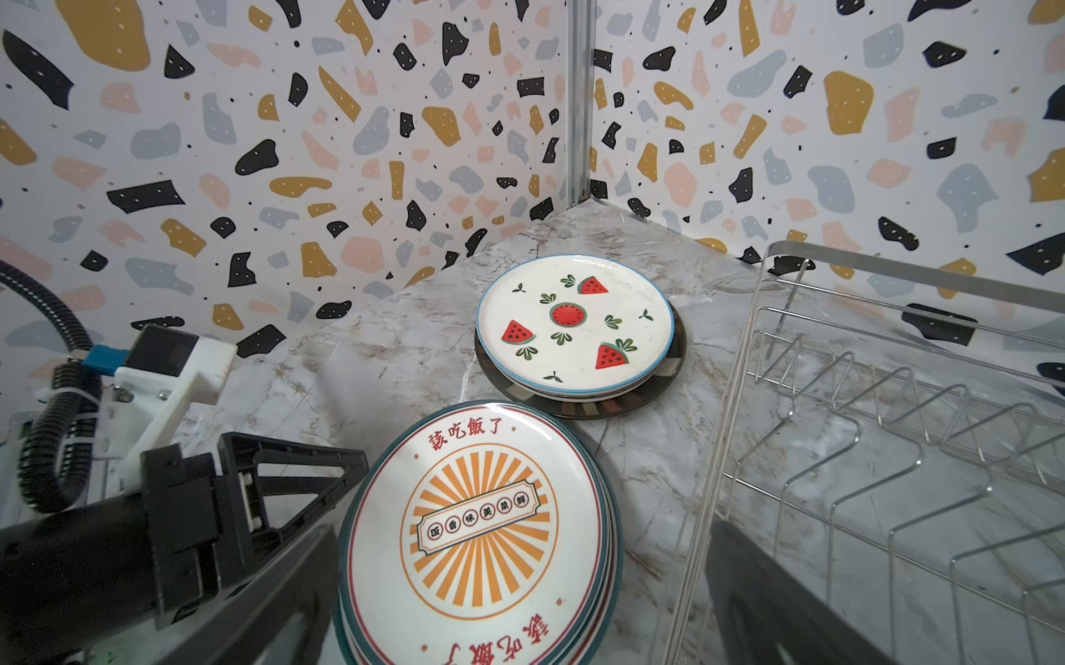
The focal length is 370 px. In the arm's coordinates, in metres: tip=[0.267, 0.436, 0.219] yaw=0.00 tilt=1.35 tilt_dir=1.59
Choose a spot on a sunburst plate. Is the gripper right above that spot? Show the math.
Sunburst plate: at (478, 530)
Spot straight below the gripper: below the image
Error right in the image ≈ -0.045 m
Error up in the image ≈ 0.083 m
Image right, in the arm's axes = (cos(yaw), sin(yaw)) = (cos(0.00), sin(0.00)) = (1.000, 0.000)
Image up, in the arm's axes = (-sin(yaw), cos(yaw)) = (0.000, 1.000)
Move = error right × image right + error up × image up = -0.045 × (1.000, 0.000) + 0.083 × (0.000, 1.000) = (-0.045, 0.083) m
New position = tip + move = (0.267, 0.436) + (-0.045, 0.083) = (0.222, 0.519) m
Length of the move = √((-0.045)² + 0.083²) = 0.094 m
Lined up (within 0.02 m)? 0.094 ≥ 0.02, so no
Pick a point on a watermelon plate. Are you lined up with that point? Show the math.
Watermelon plate: at (573, 322)
Spot straight below the gripper: below the image
Error right in the image ≈ 0.045 m
Error up in the image ≈ 0.277 m
Image right, in the arm's axes = (cos(yaw), sin(yaw)) = (cos(0.00), sin(0.00)) = (1.000, 0.000)
Image up, in the arm's axes = (-sin(yaw), cos(yaw)) = (0.000, 1.000)
Move = error right × image right + error up × image up = 0.045 × (1.000, 0.000) + 0.277 × (0.000, 1.000) = (0.045, 0.277) m
New position = tip + move = (0.267, 0.436) + (0.045, 0.277) = (0.312, 0.713) m
Length of the move = √(0.045² + 0.277²) = 0.281 m
Lined up (within 0.02 m)? 0.281 ≥ 0.02, so no
